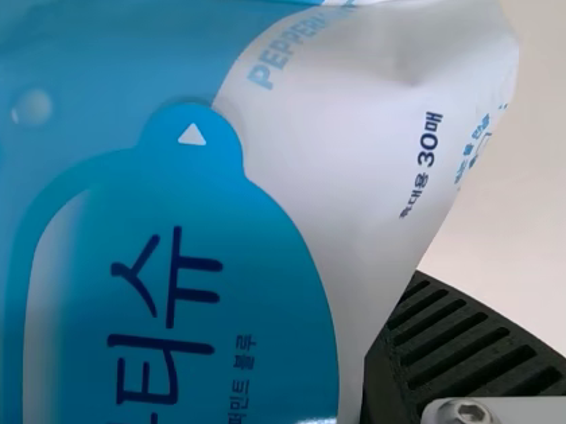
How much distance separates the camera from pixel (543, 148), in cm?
About 23.2 centimeters
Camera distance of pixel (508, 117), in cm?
About 23.0 centimeters
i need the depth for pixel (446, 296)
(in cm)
About 9.5 centimeters
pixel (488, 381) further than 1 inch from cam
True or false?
True
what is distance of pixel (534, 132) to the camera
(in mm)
About 231 millimeters
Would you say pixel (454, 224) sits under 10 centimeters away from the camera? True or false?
False
